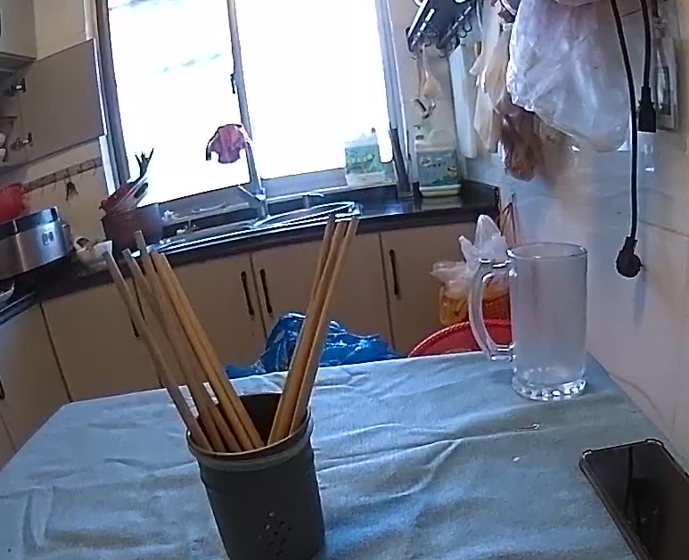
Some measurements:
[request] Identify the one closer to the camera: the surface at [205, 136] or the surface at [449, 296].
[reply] The surface at [449, 296]
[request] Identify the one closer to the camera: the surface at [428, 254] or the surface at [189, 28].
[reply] The surface at [428, 254]
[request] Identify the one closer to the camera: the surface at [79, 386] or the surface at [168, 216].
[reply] The surface at [79, 386]
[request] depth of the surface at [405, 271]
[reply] 1.56 m
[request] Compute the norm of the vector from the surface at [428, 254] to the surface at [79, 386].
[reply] 1.19 m
